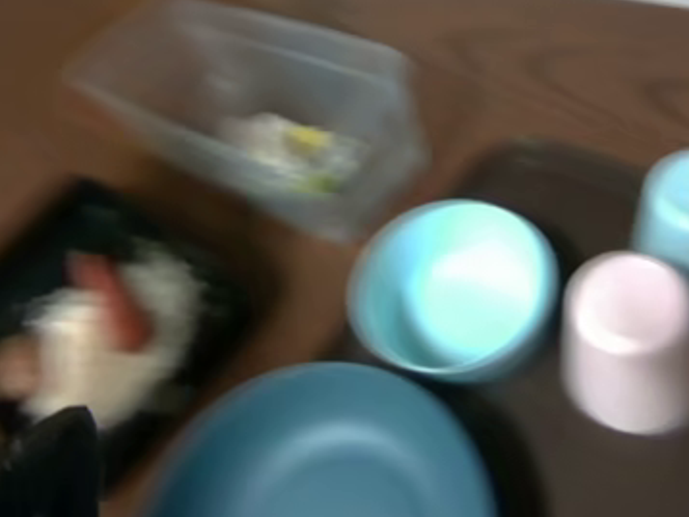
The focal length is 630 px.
the 3d offset from hand to the black tray at (622, 504) in hand frame
(Unit: mm)
Right by 100 millimeters / down by 193 millimeters / forward by 164 millimeters.

How far forward must the end effector still travel before its fingertips draw even with the pale pink cup at (632, 350)? (Unit: mm)
Approximately 165 millimeters.

From the wrist camera, does the pale pink cup at (632, 350) show up left or right of the gripper?
Right.

